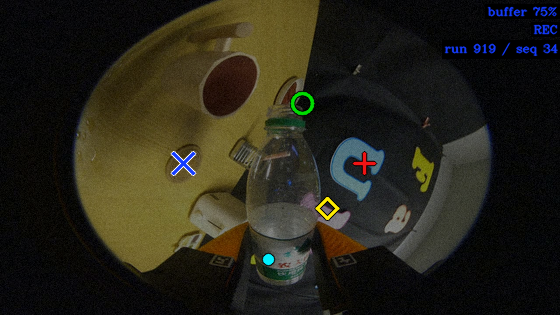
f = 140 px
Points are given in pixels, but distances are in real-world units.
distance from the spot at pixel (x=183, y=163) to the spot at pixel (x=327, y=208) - 65.3 cm
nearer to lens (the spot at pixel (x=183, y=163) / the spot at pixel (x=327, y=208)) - the spot at pixel (x=183, y=163)
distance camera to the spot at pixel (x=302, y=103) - 73.7 cm
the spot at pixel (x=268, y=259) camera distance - 9.8 cm
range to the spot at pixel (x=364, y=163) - 68.3 cm
